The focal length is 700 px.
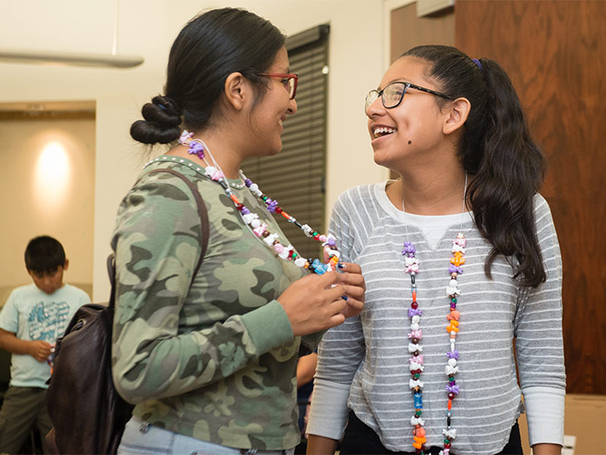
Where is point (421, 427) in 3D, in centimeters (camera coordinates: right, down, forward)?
(25, 43, 151)

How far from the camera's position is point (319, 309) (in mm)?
1265

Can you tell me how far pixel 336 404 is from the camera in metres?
1.68

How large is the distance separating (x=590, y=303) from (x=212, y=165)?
1949 millimetres

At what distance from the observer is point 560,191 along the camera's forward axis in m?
2.77

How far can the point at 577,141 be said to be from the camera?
9.04 ft

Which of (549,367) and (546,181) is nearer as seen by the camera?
(549,367)

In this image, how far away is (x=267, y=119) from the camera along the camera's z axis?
4.79 feet

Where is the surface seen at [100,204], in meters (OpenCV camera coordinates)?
(-1.71, -0.19, 5.94)

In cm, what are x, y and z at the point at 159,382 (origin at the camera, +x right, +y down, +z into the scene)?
(-23, 25, 113)

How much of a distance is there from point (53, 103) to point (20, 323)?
2345 millimetres

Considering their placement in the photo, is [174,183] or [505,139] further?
[505,139]

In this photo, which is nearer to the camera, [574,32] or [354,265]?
[354,265]

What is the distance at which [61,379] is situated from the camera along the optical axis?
1.29 m

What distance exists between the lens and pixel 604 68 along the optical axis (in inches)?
107

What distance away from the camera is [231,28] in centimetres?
139

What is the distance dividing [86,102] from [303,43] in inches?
91.6

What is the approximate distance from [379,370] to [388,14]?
302 cm

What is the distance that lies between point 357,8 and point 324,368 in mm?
3132

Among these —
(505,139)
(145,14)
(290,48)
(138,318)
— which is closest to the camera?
(138,318)

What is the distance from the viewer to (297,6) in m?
4.83

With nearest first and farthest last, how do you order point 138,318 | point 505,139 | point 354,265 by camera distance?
point 138,318 → point 354,265 → point 505,139

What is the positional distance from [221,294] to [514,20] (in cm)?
211
